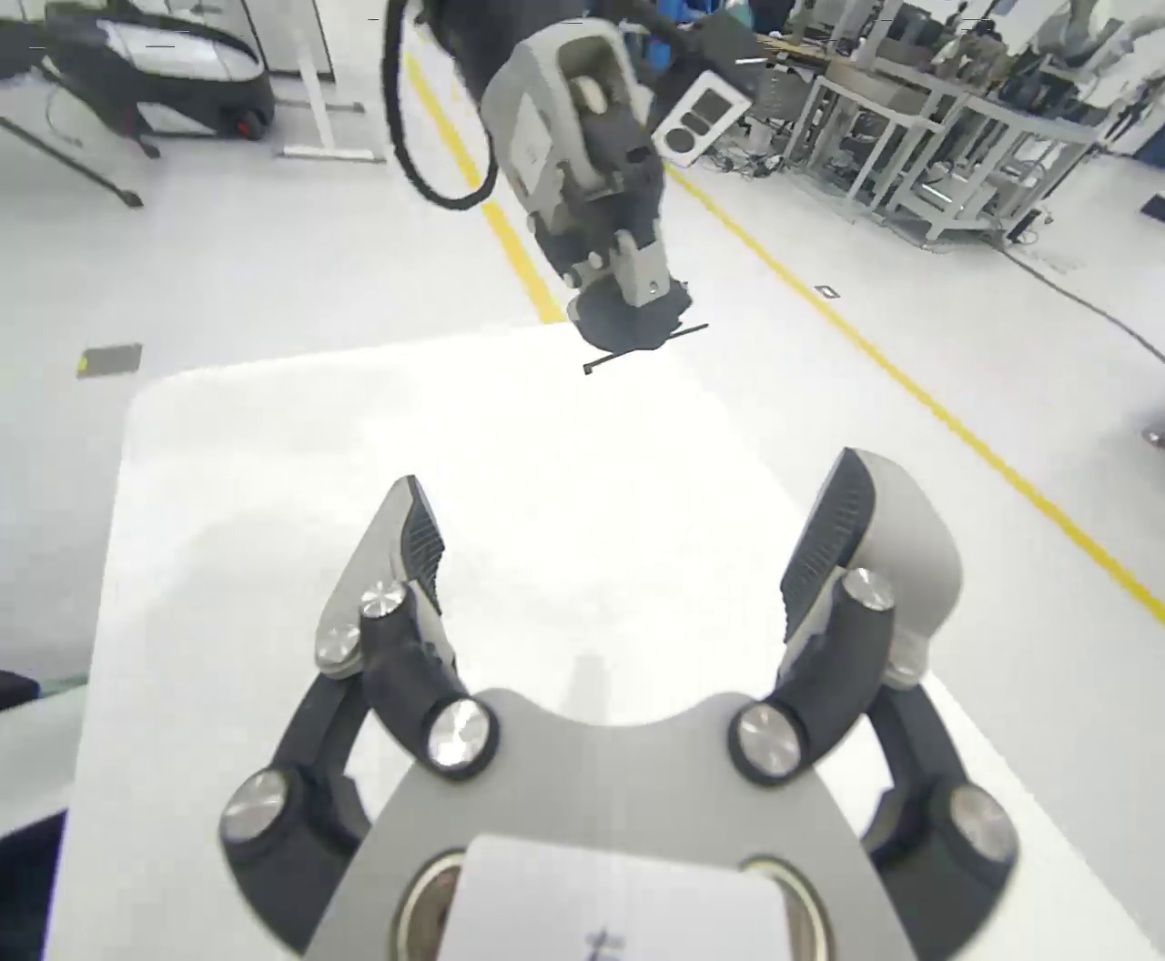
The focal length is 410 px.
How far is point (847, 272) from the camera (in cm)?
258.6
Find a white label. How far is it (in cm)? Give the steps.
Location: (528, 899)
Edges: (455, 898), (782, 898)
Apparent span = 782 - 455 = 327 px
True span: about 3.7 cm
Distance = focal length * true span / apparent span = 410 * 3.7 / 327 = 4.6 cm
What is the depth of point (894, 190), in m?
3.206
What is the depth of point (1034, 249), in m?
3.438
